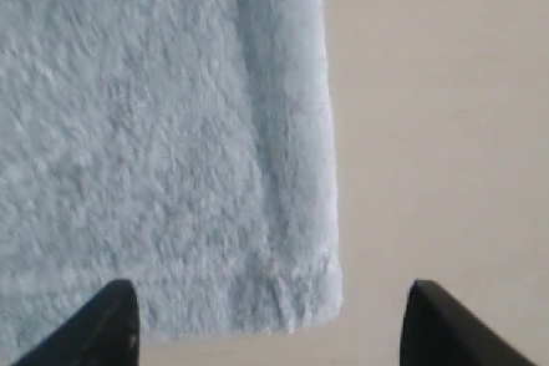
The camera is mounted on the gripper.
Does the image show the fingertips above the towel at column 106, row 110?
no
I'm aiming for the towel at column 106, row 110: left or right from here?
left
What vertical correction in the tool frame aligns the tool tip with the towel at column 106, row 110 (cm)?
up 2.5 cm
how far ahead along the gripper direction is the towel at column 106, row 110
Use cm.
approximately 6.3 cm
